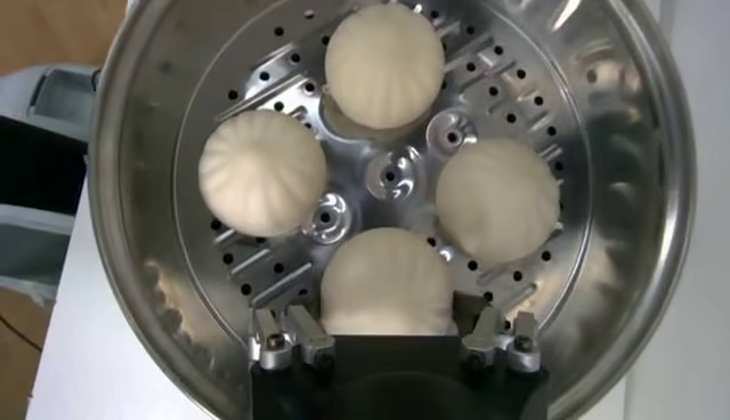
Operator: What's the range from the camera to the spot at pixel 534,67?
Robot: roughly 255 mm
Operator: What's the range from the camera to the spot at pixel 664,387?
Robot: roughly 367 mm
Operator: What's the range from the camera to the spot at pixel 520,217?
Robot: roughly 210 mm
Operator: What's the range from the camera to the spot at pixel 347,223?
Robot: roughly 252 mm
